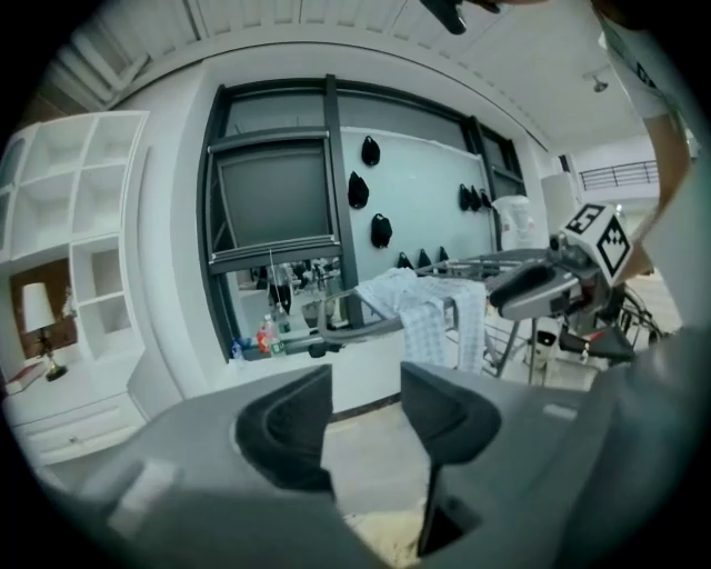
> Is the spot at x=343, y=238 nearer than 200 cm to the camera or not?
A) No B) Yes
B)
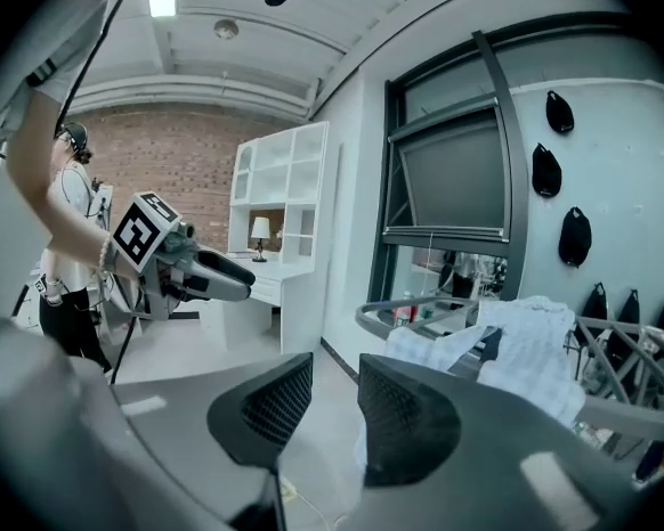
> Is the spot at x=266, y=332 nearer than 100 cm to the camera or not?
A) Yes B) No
B)
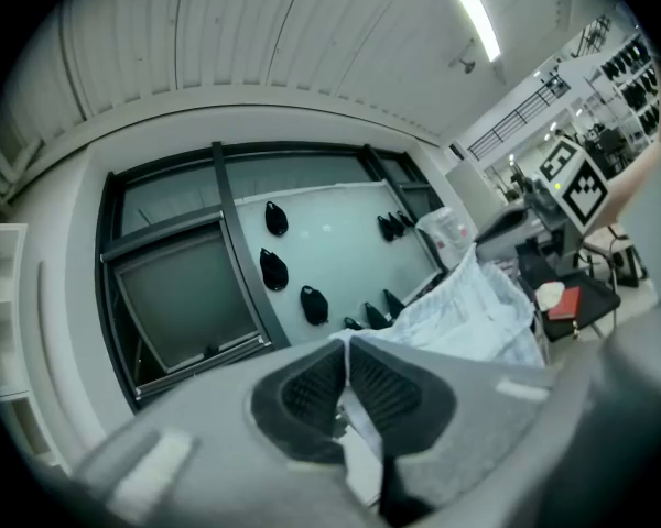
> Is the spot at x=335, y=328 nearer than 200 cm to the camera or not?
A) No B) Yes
B)
